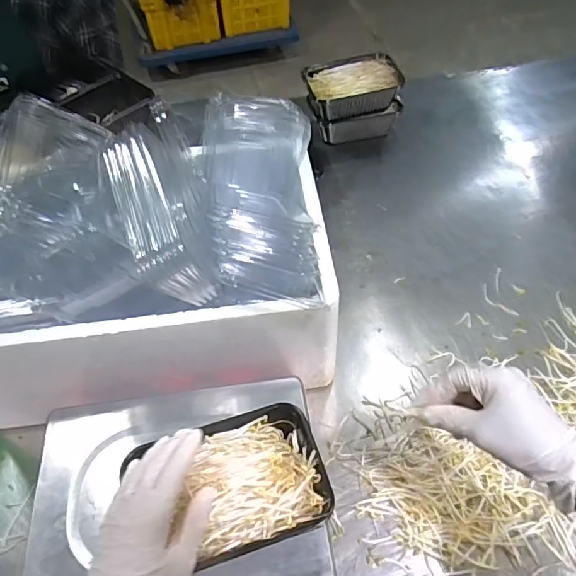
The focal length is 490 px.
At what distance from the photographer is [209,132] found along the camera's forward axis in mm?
634

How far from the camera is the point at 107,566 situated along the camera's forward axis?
13.80 inches

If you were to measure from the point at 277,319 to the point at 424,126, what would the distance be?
706 mm

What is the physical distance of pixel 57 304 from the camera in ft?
1.743

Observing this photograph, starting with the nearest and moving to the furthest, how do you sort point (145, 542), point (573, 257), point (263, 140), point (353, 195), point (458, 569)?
point (145, 542)
point (458, 569)
point (263, 140)
point (573, 257)
point (353, 195)

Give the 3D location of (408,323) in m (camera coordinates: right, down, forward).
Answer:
(0.186, 0.055, 0.759)

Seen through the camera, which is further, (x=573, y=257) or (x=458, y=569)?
(x=573, y=257)

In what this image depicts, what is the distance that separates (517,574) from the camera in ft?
1.769

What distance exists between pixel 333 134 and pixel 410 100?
0.254 m

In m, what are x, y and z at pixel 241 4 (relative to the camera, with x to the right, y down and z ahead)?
(-0.239, -1.442, 2.505)

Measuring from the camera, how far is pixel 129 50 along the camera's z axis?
100.22 inches

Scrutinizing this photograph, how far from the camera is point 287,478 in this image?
1.487ft

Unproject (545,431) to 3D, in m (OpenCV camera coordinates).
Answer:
(0.199, 0.111, 0.380)

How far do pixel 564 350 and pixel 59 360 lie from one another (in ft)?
2.217

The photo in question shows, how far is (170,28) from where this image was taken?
8.406 ft

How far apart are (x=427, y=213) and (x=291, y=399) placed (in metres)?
0.495

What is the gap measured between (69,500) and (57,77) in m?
0.842

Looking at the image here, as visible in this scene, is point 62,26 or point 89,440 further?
point 62,26

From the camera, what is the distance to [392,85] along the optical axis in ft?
3.072

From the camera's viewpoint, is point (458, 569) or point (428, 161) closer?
point (458, 569)

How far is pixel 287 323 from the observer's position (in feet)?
1.813

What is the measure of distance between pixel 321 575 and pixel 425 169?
76.3cm

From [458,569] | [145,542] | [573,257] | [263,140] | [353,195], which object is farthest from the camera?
[353,195]
